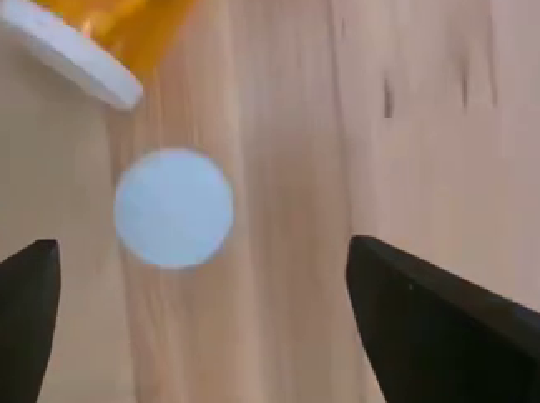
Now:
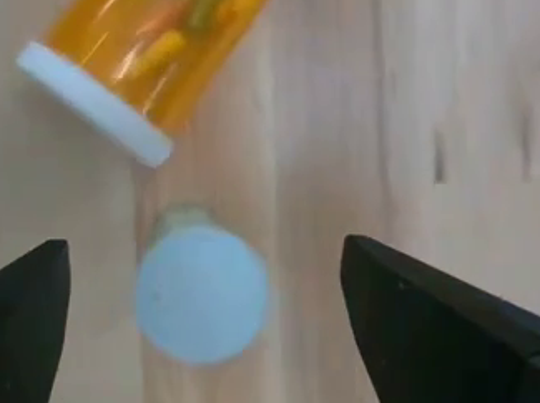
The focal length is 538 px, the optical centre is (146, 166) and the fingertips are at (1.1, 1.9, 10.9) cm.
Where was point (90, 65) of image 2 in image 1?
[63, 12]
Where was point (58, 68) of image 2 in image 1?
[34, 15]
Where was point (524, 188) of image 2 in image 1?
[465, 119]
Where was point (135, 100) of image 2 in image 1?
[107, 44]
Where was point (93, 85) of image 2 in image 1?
[67, 29]
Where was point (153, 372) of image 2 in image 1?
[135, 299]
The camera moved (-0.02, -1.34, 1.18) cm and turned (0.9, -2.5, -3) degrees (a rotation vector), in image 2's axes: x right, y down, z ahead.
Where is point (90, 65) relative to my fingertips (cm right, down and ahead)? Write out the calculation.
Match in image 1: (63, 12)
Lens distortion: small
Corrected for the turn = (63, 12) rotated by (-0.9, 2.5, 3) degrees = (95, 18)
Parallax in y = 18 - 65 = -47 px
Pixels from centre = 18 - 166 = -148 px
Depth = (focal length × move down - pixels from centre × move ahead) / parallax = (538 × (-1.34) - (-148) × 1.18) / (-47) = (-720.92 - (-174.64)) / (-47) = -546.28 / (-47) = 11.6 cm
Right of the camera = (x - centre x) × depth / focal length = (90 - 146) × 11.6 / 538 = -1.2 cm
Down from the camera = (y - centre y) × depth / focal length = (65 - 166) × 11.6 / 538 = -2.2 cm
From the fingertips = (right, down, depth) - fingertips = (-1.2, -2.2, 11.6) - (1.1, 1.9, 10.9) = (-2.3, -4.1, 0.7) cm
If I closed now, would that point be between the fingertips? no
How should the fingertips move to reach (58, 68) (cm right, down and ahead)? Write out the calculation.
Match in image 1: (34, 15)
Lens distortion: small
Corrected for the turn = (34, 15) rotated by (-0.9, 2.5, 3) degrees = (66, 20)
Parallax in y = 20 - 68 = -48 px
Pixels from centre = 20 - 166 = -146 px
Depth = (focal length × move down - pixels from centre × move ahead) / parallax = (538 × (-1.34) - (-146) × 1.18) / (-48) = (-720.92 - (-172.28)) / (-48) = -548.64 / (-48) = 11.4 cm
Right of the camera = (x - centre x) × depth / focal length = (58 - 146) × 11.4 / 538 = -1.9 cm
Down from the camera = (y - centre y) × depth / focal length = (68 - 166) × 11.4 / 538 = -2.1 cm
From the fingertips = (right, down, depth) - fingertips = (-1.9, -2.1, 11.4) - (1.1, 1.9, 10.9) = (-3.0, -4.0, 0.5) cm
If I closed now, would that point be between the fingertips? no
